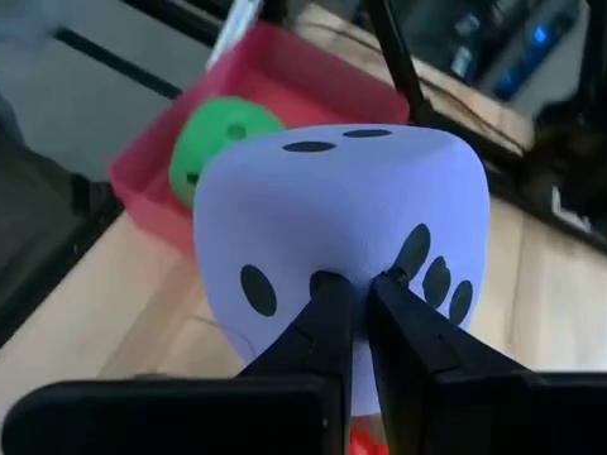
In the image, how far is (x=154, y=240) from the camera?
0.349m

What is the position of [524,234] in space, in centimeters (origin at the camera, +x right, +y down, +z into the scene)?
(25.4, 0.8, 46.1)

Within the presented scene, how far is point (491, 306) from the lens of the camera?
1.314ft

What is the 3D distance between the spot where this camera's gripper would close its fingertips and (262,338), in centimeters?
4.3

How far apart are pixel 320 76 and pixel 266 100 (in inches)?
2.55

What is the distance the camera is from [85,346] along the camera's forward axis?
0.297 meters

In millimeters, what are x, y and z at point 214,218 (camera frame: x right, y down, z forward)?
(-28, -3, 133)

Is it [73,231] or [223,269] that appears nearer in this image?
[223,269]

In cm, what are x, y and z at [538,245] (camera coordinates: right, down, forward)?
(26.9, 2.1, 45.9)

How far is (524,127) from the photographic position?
0.560 m

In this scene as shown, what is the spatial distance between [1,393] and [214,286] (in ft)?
0.726

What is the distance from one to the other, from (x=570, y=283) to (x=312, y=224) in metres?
0.452

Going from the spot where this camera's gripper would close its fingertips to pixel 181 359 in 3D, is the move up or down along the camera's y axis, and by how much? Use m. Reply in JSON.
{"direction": "down", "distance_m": 0.079}

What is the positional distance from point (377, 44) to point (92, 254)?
453 millimetres

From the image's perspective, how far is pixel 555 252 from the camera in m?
0.460

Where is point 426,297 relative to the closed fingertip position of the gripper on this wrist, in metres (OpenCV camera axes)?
(0.021, 0.003, 0.014)

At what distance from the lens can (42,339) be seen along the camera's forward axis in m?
0.293

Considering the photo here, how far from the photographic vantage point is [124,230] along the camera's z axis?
1.138 ft

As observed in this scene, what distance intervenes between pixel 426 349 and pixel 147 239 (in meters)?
0.320

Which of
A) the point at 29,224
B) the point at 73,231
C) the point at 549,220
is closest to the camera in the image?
the point at 73,231

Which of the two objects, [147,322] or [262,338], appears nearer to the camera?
[262,338]

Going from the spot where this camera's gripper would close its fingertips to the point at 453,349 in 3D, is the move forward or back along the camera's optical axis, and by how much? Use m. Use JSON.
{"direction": "back", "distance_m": 0.044}

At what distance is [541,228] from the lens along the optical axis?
1.556ft

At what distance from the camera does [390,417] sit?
3.23 inches

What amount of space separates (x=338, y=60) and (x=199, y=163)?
0.204m

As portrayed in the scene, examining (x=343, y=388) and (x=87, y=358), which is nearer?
(x=343, y=388)

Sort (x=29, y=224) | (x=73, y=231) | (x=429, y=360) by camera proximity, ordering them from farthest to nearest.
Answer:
(x=29, y=224) → (x=73, y=231) → (x=429, y=360)
